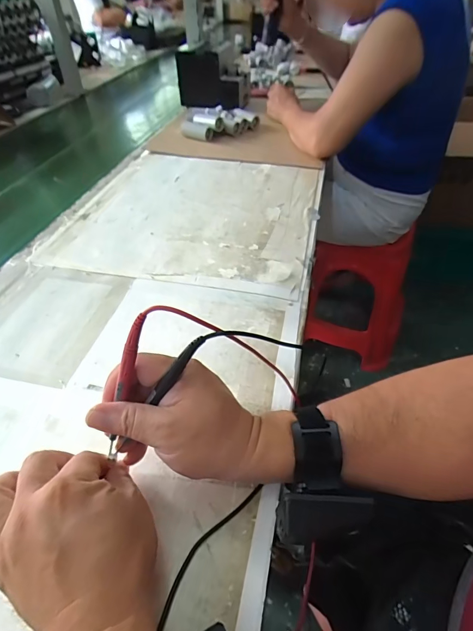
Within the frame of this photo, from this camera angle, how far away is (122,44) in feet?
5.86

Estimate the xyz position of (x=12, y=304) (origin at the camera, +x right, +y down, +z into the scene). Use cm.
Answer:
(-29.7, -1.4, 50.4)

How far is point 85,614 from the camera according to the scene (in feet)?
0.69

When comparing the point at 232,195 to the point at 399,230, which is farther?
the point at 399,230

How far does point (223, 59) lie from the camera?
105.1 cm

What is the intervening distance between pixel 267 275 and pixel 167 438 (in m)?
0.33

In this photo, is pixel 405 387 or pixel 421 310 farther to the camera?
pixel 421 310

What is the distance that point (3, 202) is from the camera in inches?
29.26

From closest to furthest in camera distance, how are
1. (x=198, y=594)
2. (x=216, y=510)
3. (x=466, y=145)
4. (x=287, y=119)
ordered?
(x=198, y=594), (x=216, y=510), (x=287, y=119), (x=466, y=145)

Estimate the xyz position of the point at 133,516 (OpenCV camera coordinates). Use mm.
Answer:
(-69, 135, 254)

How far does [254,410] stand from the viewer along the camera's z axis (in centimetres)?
38.7

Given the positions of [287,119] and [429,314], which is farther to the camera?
[429,314]

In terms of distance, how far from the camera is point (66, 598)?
214mm

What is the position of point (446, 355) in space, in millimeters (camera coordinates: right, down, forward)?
(807, 154, 1459)

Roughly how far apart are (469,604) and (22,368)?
0.46 m

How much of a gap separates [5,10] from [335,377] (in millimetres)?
1558

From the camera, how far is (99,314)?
1.608 feet

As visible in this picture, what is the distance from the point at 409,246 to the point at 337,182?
0.920 feet

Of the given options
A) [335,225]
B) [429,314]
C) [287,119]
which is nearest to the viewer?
[287,119]

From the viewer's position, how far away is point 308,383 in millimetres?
1346

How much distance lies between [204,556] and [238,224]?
0.50 meters

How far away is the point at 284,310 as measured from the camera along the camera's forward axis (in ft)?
1.62

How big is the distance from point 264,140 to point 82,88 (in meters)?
0.81
